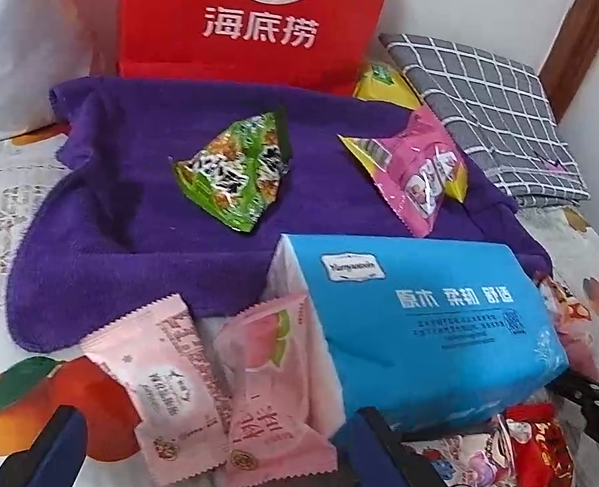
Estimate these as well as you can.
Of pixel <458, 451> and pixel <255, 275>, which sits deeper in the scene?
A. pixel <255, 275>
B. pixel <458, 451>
A
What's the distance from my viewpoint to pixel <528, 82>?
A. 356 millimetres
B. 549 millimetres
B
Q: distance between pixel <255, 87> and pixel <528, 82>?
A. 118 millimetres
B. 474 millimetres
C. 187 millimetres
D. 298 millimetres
B
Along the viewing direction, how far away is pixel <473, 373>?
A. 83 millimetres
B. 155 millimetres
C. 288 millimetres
B
